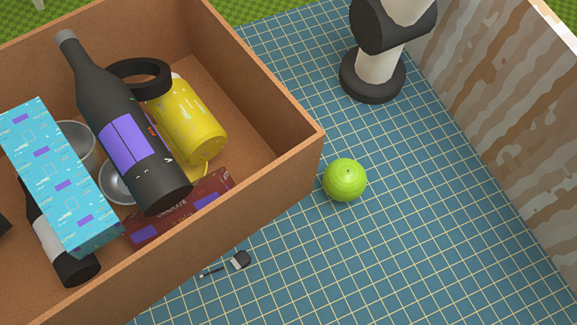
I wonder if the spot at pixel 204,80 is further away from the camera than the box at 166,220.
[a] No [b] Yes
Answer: [b]
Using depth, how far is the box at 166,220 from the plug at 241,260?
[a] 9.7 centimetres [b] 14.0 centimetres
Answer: [b]
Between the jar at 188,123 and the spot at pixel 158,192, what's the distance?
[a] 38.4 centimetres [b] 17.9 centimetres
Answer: [b]
